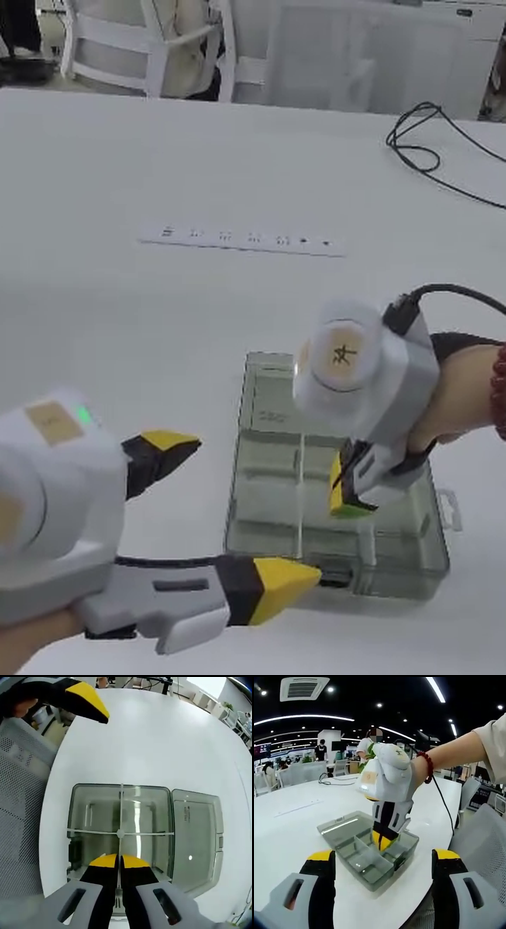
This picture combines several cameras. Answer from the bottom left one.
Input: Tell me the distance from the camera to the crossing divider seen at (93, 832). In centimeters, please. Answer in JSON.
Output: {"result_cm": 14.5}
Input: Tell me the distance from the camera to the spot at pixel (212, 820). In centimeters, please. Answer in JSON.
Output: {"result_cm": 14.0}
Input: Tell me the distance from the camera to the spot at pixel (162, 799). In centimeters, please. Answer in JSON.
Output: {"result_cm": 13.9}
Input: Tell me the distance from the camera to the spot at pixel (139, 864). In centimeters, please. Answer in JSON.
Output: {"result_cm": 8.2}
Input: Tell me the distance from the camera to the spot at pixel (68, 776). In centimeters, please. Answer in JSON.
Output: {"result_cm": 17.3}
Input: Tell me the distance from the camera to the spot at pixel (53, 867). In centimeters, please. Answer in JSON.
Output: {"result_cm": 12.6}
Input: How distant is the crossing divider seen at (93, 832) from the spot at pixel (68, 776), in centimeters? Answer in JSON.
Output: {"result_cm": 10.9}
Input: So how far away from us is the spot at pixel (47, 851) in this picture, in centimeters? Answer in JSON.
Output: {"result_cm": 13.3}
